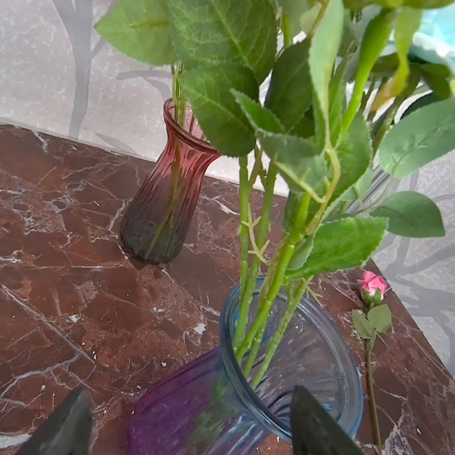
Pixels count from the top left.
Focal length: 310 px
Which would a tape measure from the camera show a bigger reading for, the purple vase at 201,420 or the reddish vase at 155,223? the reddish vase
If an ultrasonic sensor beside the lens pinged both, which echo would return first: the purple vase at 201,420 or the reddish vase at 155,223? the purple vase
